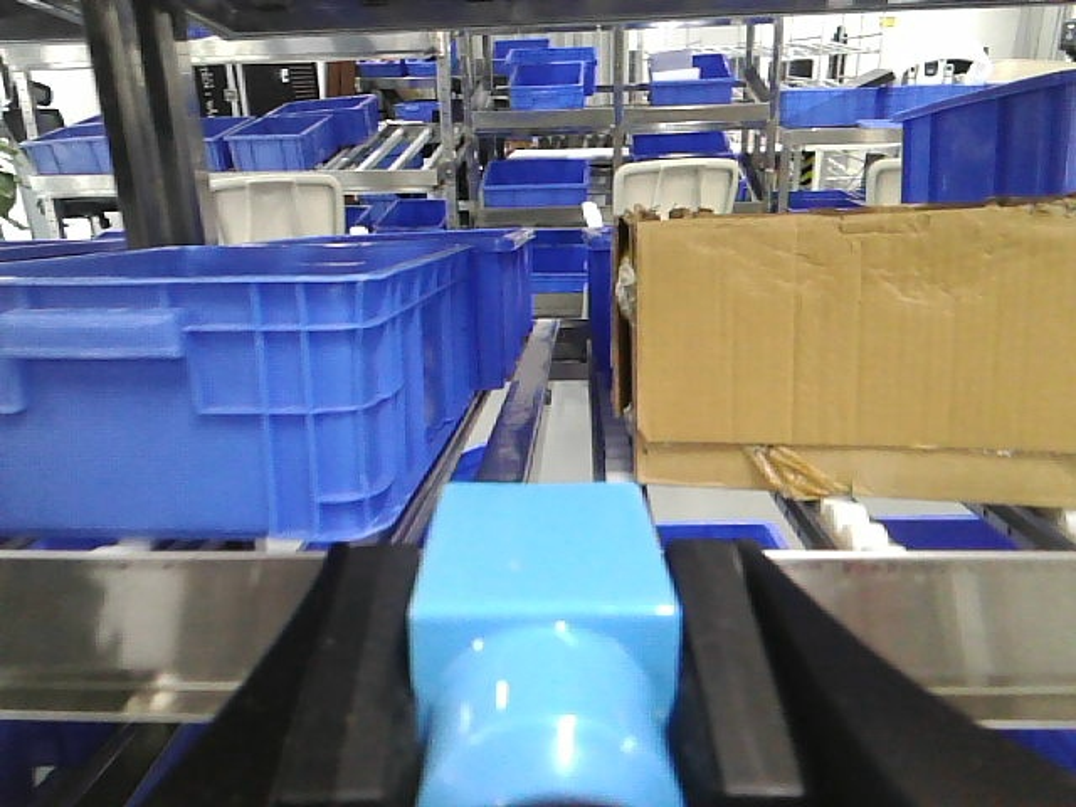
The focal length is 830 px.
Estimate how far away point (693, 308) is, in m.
0.540
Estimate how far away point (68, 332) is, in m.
0.468
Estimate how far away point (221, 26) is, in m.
1.108
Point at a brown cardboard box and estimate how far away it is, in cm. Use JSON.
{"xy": [841, 353], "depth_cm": 52.6}
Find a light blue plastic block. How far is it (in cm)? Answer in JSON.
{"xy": [542, 572], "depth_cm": 9.7}
